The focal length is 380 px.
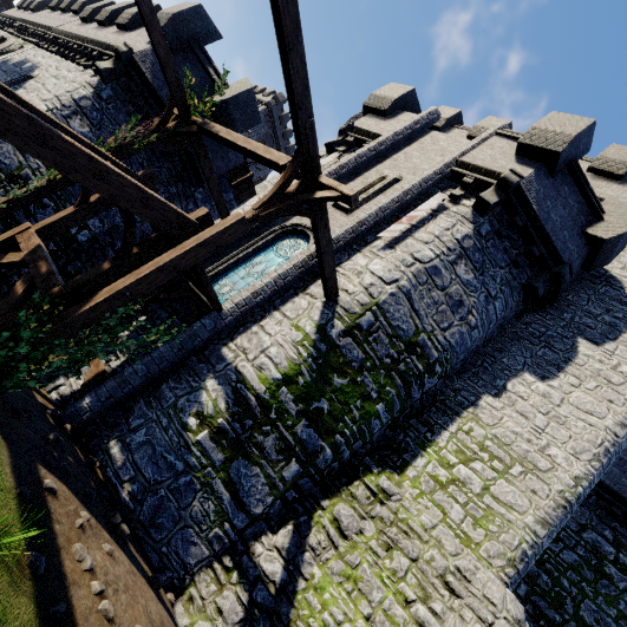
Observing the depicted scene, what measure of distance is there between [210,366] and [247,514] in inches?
140

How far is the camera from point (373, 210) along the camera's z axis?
1164cm

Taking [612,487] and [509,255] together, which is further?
[612,487]

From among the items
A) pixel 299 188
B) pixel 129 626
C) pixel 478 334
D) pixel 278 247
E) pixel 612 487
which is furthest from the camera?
pixel 612 487

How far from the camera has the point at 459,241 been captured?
37.5 ft

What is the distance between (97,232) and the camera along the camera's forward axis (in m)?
14.3

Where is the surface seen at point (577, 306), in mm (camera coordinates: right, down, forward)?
(8825, -226, 13108)

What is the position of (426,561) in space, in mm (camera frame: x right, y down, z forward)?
(2514, 5547, 8444)

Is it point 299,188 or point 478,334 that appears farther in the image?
point 478,334

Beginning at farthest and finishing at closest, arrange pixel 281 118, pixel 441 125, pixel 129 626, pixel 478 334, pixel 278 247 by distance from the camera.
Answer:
pixel 281 118 → pixel 441 125 → pixel 278 247 → pixel 478 334 → pixel 129 626

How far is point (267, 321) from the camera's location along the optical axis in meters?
10.1

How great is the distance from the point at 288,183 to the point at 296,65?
1895mm

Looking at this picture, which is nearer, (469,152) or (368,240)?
(368,240)

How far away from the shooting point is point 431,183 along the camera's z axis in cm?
1250

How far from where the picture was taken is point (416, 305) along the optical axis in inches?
420

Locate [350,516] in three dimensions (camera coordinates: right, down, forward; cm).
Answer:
(87, 493, 910)

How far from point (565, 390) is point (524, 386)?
3.39 ft

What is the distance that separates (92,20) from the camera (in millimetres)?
19608

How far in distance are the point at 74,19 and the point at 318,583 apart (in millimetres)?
29443

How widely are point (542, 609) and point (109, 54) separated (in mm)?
26561

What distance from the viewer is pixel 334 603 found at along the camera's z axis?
7854 mm

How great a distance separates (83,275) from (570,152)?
13971mm

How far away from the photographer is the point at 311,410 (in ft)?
30.5
